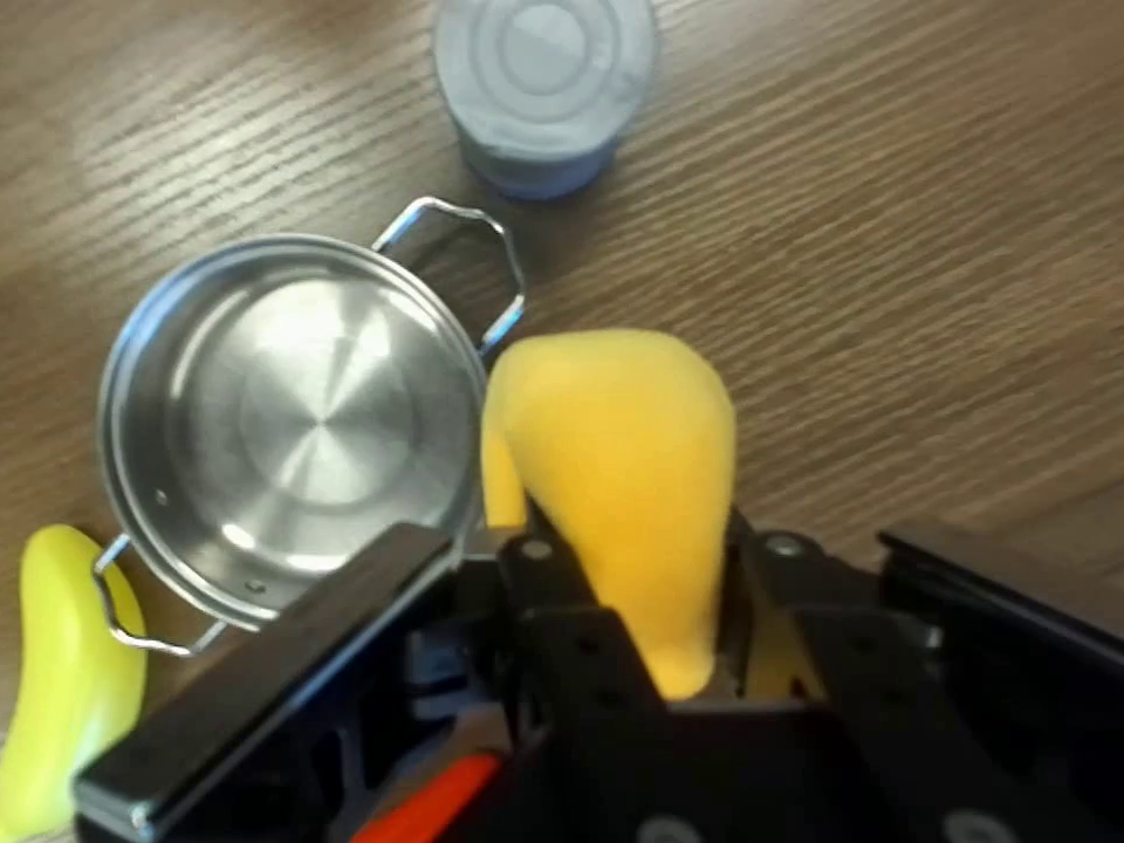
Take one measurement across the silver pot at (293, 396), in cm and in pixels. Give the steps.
Real size ≈ 11.3 cm
Edge pixels: (107, 491), (510, 328)
Size in pixels = √((510 - 107)² + (491 - 328)²) = 435 px
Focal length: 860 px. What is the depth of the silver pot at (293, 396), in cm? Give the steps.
Depth = focal length · real size / size in pixels = 860 · 11.3 / 435 = 22.3 cm
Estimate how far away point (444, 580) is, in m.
0.118
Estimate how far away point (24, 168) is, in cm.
24.2
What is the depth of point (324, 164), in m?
0.236
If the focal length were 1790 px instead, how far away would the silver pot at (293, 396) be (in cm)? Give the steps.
Depth = focal length · real size / size in pixels = 1790 · 11.3 / 435 = 46.5 cm
